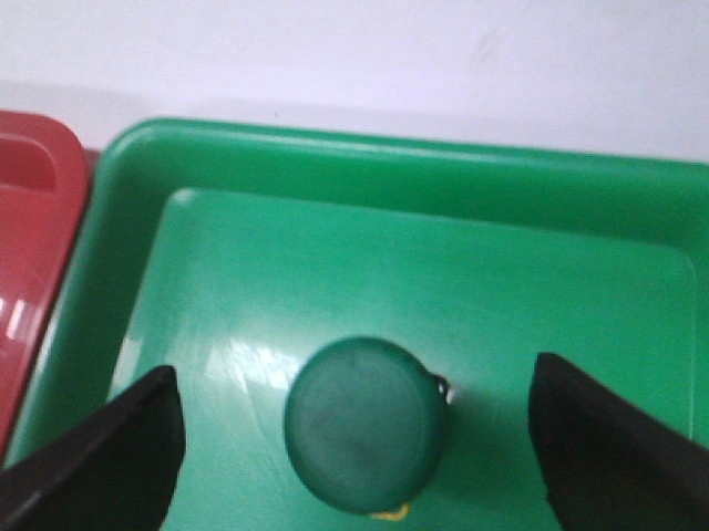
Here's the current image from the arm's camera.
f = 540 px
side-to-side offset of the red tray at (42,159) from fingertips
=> left by 13.6 centimetres
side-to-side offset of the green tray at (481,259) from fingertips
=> right by 4.8 centimetres
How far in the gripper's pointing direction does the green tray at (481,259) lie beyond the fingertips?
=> 10.2 centimetres
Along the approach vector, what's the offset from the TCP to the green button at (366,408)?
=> 1.0 centimetres
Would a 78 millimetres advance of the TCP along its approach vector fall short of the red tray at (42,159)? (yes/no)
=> yes
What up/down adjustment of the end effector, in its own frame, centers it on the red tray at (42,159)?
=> up by 2.6 centimetres
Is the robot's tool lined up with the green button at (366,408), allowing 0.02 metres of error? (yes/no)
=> yes
